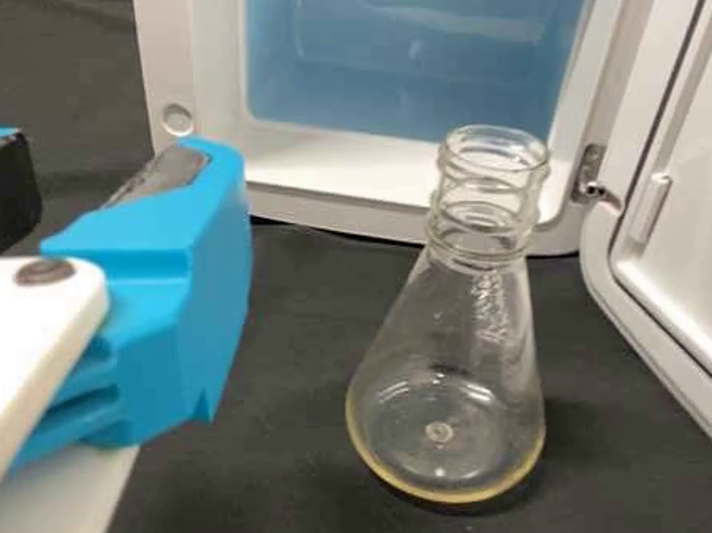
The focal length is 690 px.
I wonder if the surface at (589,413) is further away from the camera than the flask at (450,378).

Yes.

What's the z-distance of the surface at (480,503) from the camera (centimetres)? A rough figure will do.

27 cm from the camera.

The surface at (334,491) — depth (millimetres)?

272 mm from the camera.

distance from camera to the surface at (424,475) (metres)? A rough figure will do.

I'd say 0.26 m.

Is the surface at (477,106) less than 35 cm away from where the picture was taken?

No.

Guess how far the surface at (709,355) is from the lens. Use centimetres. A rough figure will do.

Close to 30 cm.

